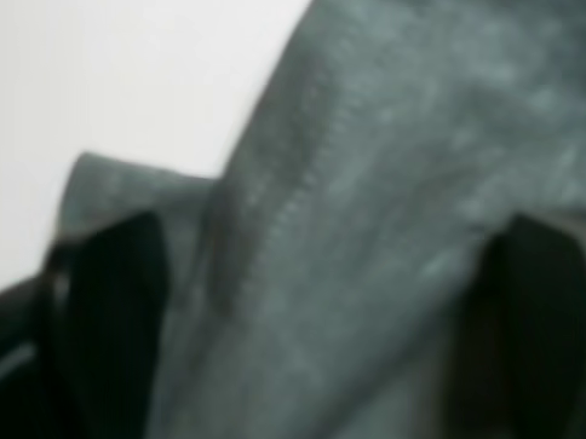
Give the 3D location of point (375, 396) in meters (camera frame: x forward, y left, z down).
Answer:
(0.107, -0.014, 0.030)

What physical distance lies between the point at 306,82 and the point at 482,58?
30 mm

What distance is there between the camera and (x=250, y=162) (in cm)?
11.5

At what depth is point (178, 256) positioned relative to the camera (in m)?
0.12

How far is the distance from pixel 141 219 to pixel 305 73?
39mm

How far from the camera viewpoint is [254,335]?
0.348 ft

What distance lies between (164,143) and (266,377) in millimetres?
51

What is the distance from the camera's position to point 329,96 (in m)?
0.11

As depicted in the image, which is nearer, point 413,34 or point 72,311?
point 72,311

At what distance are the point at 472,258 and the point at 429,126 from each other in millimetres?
24

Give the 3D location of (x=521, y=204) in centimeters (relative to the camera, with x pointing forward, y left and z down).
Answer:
(11.0, -3.9, -0.2)

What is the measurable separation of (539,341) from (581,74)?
51mm

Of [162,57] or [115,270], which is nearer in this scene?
[115,270]

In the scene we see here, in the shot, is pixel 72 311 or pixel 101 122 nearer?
pixel 72 311

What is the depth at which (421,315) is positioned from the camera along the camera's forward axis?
0.11 meters

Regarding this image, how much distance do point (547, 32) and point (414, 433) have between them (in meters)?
0.07

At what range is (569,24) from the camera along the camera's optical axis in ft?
0.37

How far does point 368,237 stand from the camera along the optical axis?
4.34 inches

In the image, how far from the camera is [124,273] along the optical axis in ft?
0.32

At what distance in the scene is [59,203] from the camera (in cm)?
13.1

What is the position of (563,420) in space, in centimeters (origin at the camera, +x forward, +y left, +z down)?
(7.9, -3.4, 2.5)
